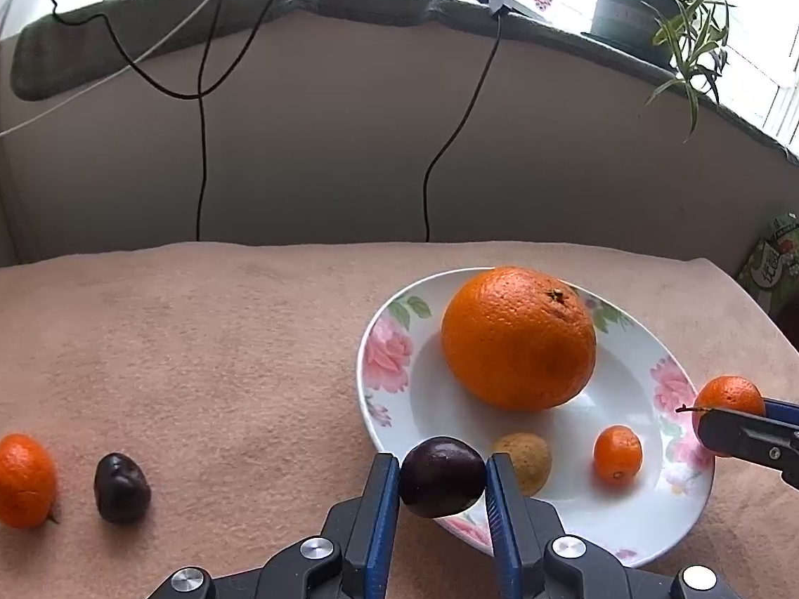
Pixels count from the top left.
Comparing the orange at pixel (515,333) with the small dark fruit at pixel (441,472), which is smaller in real life? Answer: The small dark fruit
For the orange at pixel (515,333) to reach the small dark fruit at pixel (441,472), which vertical direction in the image does it need to move? Answer: Down
If the robot picked up the potted plant, which horizontal direction would it need to carry it to reach the orange at pixel (515,333)? Answer: Left
Which direction, right or left, would a robot push the potted plant to get it to the small dark fruit at pixel (441,472)? Answer: Left
